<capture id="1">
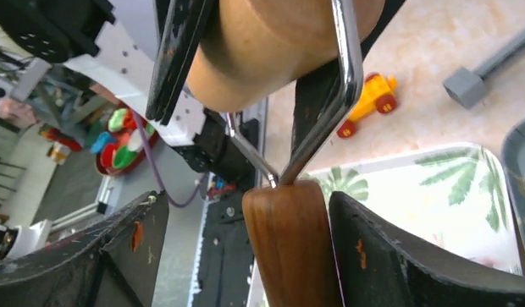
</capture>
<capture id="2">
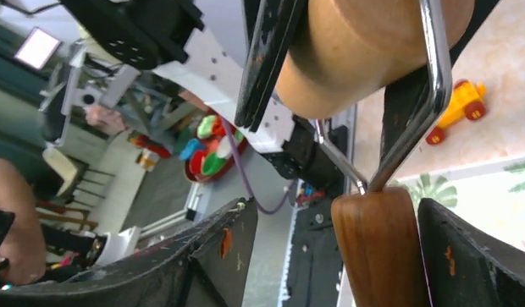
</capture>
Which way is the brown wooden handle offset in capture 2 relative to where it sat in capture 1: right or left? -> Right
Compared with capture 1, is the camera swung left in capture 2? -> Yes
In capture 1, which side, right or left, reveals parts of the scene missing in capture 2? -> Right
